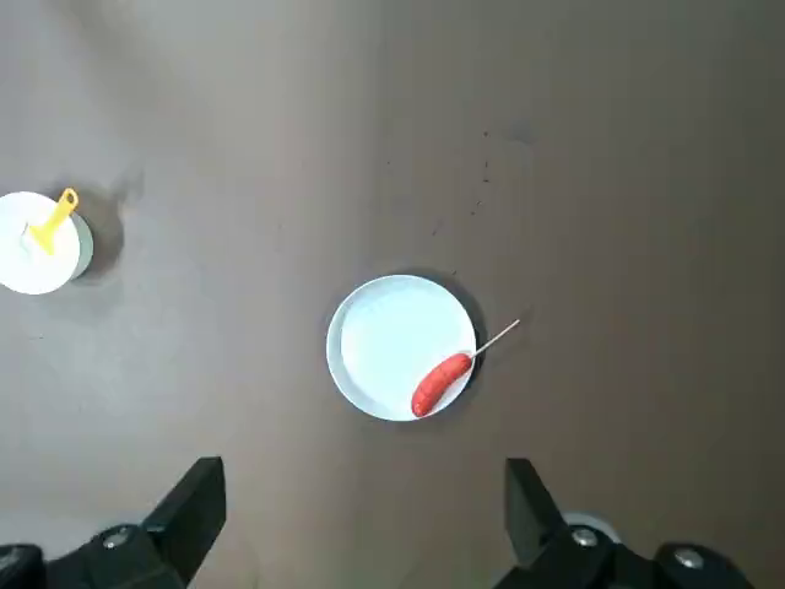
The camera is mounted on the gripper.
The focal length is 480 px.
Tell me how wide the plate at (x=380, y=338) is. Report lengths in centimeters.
18.7

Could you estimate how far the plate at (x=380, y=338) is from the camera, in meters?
0.597

